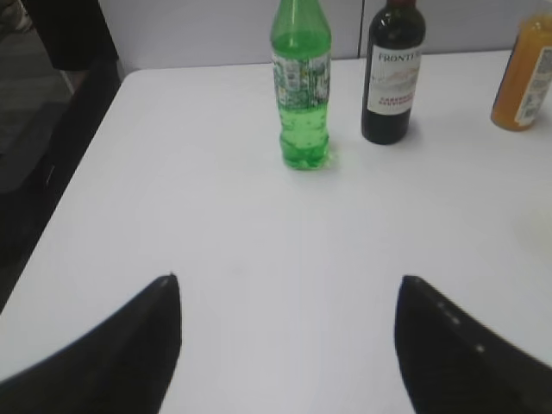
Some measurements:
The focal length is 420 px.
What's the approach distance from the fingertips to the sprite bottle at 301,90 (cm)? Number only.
34.7
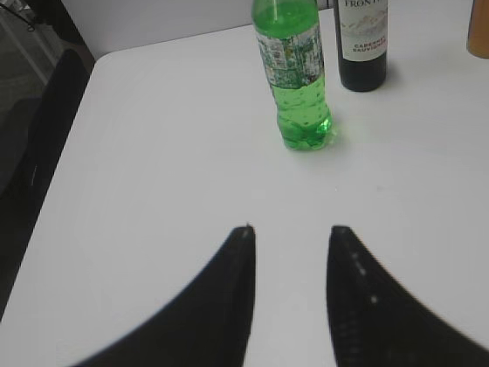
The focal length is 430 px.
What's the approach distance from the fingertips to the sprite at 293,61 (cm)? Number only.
30.6
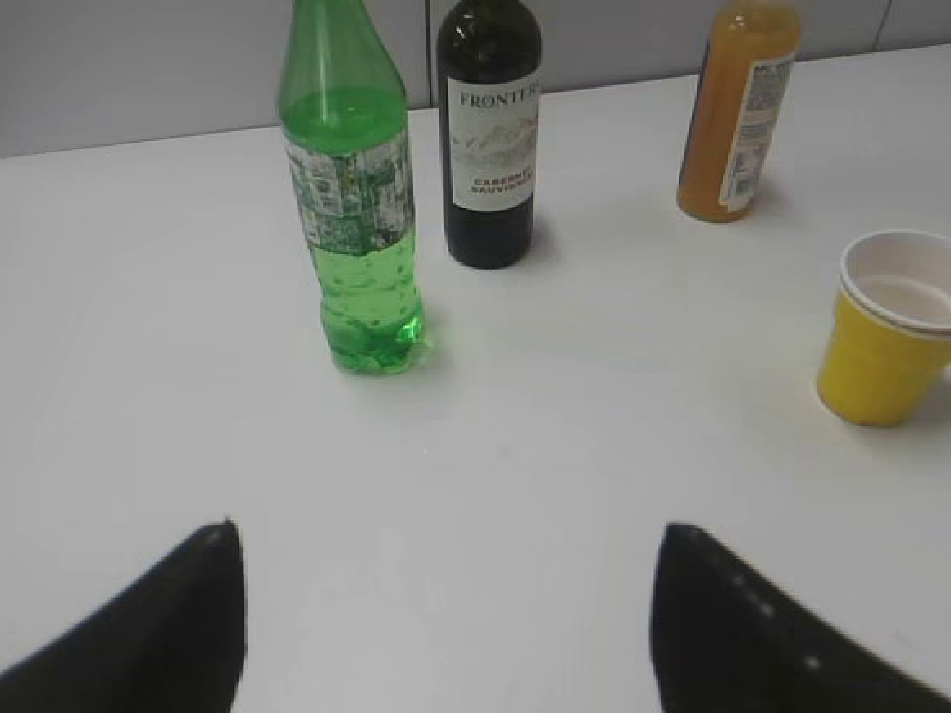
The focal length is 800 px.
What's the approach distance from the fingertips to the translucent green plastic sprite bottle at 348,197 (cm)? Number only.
29.5
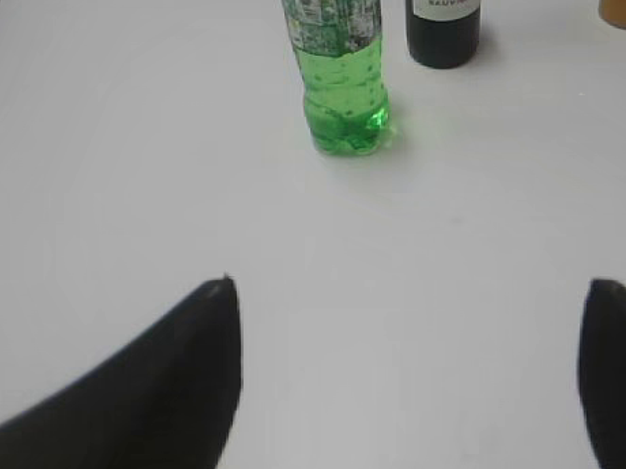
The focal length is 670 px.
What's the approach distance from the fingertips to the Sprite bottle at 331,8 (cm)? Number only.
29.6
